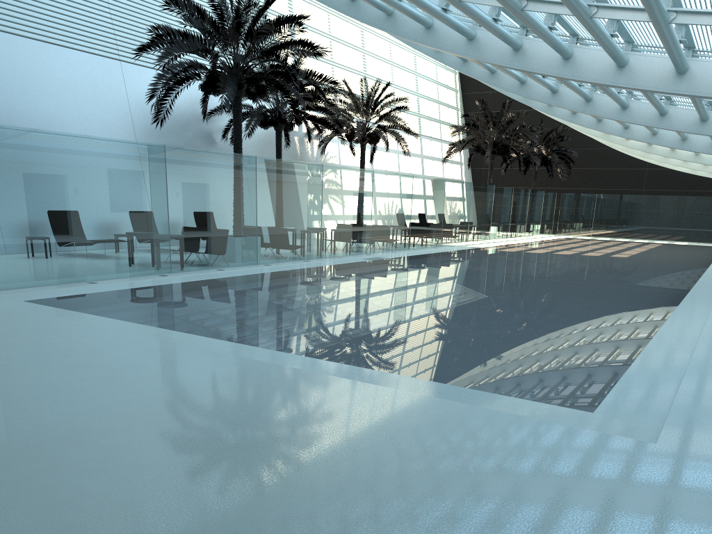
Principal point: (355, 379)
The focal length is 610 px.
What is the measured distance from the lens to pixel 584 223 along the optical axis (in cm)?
3878

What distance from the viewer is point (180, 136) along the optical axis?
21118mm

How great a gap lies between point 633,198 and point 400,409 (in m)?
37.7

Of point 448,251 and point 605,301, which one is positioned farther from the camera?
point 448,251

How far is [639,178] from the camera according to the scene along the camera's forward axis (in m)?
37.7

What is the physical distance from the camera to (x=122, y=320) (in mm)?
8362

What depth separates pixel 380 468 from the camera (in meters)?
3.90

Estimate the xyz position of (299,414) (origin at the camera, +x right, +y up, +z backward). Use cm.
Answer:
(-45, -27, -484)

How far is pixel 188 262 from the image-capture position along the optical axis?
13652 millimetres

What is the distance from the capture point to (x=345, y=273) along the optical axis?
1483cm

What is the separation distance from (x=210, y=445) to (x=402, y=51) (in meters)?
36.9

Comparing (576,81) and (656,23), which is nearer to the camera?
(656,23)

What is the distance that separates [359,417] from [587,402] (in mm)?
2195

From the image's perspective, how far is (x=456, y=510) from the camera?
3398mm

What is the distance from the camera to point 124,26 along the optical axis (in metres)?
19.4

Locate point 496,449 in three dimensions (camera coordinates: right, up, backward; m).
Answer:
(0.99, -0.49, -4.27)

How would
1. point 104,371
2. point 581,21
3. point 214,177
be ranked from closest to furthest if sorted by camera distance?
point 104,371
point 581,21
point 214,177

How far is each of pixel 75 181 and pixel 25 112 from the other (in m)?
7.76

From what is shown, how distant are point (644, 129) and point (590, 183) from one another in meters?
19.6

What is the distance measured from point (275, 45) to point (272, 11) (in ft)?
41.4

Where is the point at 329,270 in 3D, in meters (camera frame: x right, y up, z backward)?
(-0.68, 2.75, -15.30)

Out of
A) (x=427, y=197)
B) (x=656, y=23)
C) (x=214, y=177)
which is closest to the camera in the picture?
(x=656, y=23)

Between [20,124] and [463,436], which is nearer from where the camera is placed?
[463,436]
